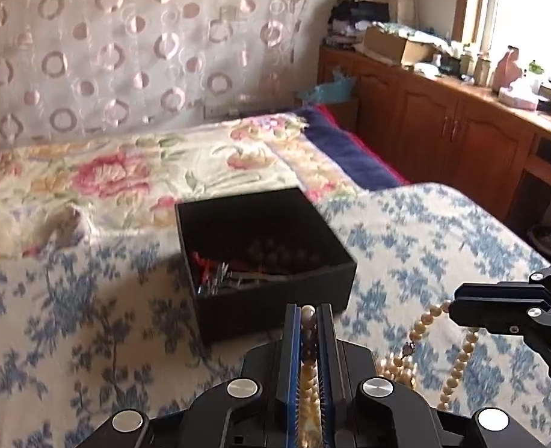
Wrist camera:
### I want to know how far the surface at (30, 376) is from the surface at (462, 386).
about 34.9 centimetres

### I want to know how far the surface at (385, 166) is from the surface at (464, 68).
about 91.1 centimetres

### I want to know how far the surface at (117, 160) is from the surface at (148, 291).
about 100.5 centimetres

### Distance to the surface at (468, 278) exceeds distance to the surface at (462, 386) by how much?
about 10.6 centimetres

